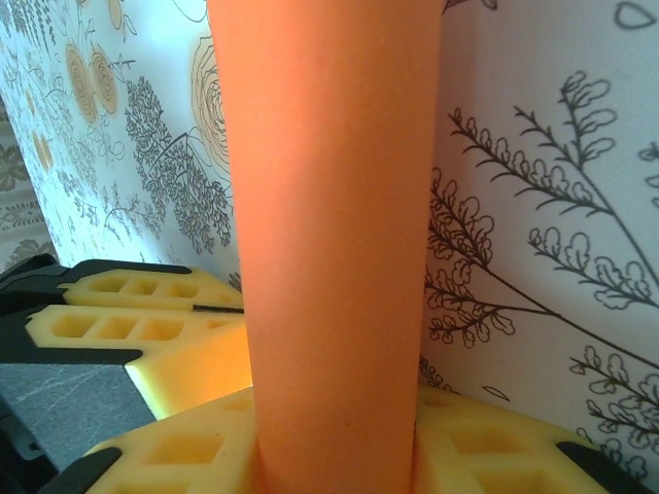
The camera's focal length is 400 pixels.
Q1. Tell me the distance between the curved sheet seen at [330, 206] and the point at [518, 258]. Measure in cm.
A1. approximately 3.4 centimeters

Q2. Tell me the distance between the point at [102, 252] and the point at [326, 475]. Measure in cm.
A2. approximately 29.8 centimeters

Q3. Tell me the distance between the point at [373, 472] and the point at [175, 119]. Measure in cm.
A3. approximately 12.5 centimeters

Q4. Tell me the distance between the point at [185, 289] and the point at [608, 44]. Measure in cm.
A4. approximately 12.7 centimeters

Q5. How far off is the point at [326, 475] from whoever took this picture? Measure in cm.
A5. approximately 6.1 centimeters

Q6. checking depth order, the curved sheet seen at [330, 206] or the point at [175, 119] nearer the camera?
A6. the curved sheet seen at [330, 206]

